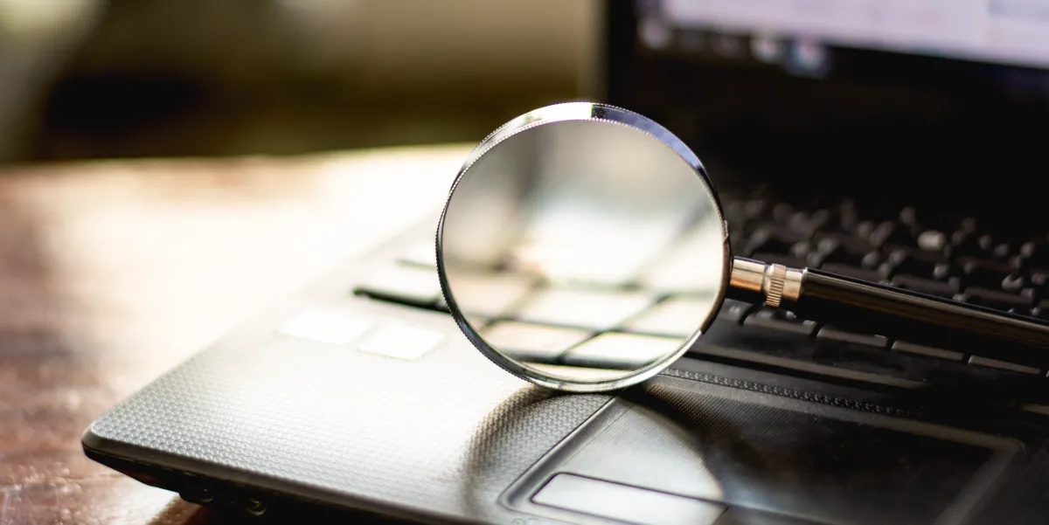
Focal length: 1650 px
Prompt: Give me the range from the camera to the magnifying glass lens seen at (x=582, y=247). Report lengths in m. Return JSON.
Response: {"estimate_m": 0.357}

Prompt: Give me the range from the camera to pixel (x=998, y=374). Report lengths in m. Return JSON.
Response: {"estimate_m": 0.348}

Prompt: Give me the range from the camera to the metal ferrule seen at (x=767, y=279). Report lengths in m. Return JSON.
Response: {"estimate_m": 0.333}

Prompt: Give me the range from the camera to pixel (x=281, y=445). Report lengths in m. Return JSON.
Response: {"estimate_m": 0.324}

